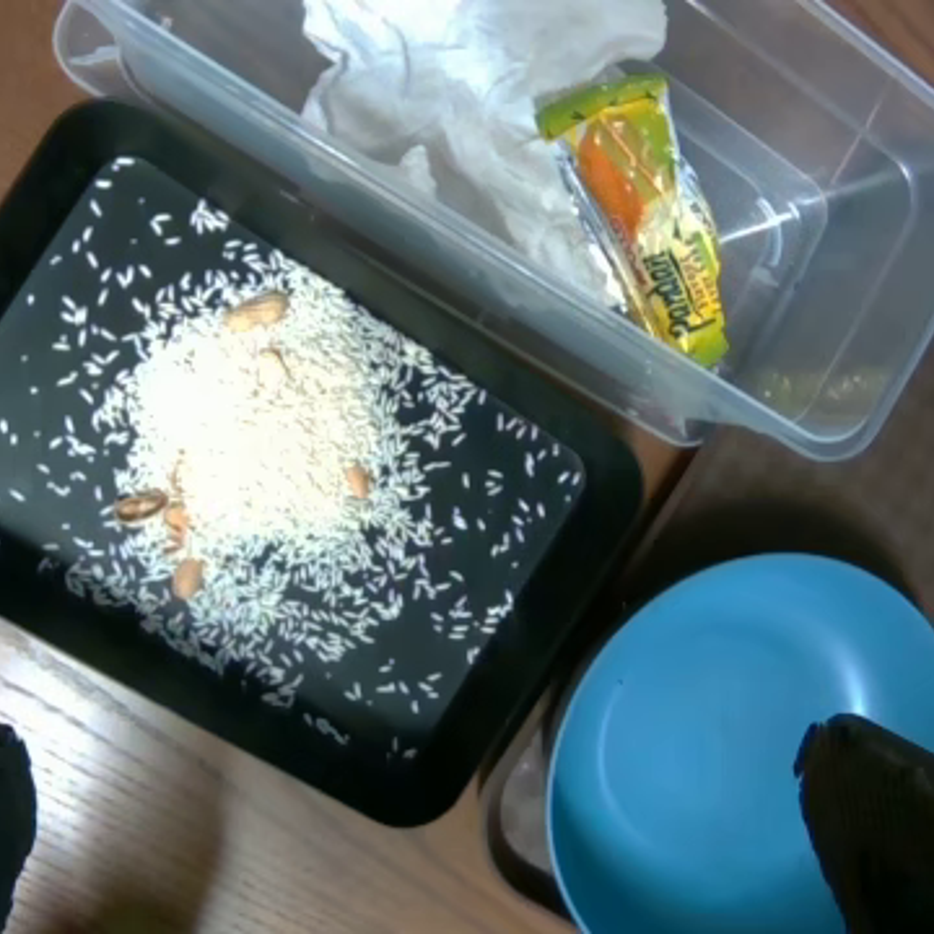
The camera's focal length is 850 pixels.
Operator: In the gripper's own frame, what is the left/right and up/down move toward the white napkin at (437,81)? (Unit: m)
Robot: right by 0.010 and up by 0.064
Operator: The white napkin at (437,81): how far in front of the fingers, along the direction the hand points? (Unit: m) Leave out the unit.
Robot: 0.298
